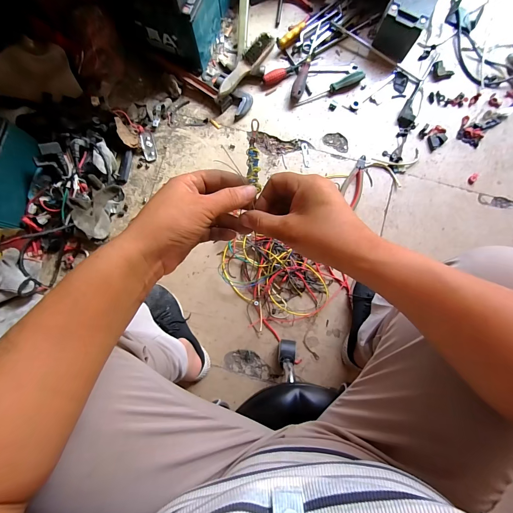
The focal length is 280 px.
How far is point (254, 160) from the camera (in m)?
0.273
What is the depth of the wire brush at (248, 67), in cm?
71.4
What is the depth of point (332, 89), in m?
0.726
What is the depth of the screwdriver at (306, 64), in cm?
74.5
